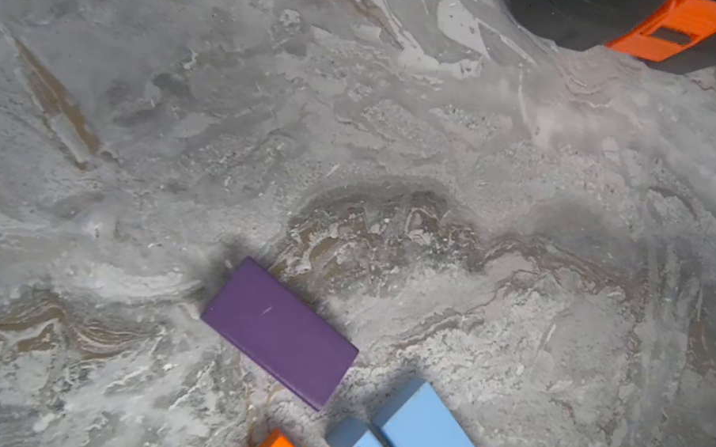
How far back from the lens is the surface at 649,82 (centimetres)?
31 cm from the camera.
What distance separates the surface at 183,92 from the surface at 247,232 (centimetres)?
The distance is about 6 cm.
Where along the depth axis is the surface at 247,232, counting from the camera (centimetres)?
Roughly 23 cm from the viewpoint.
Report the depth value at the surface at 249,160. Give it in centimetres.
It's roughly 23 cm from the lens.
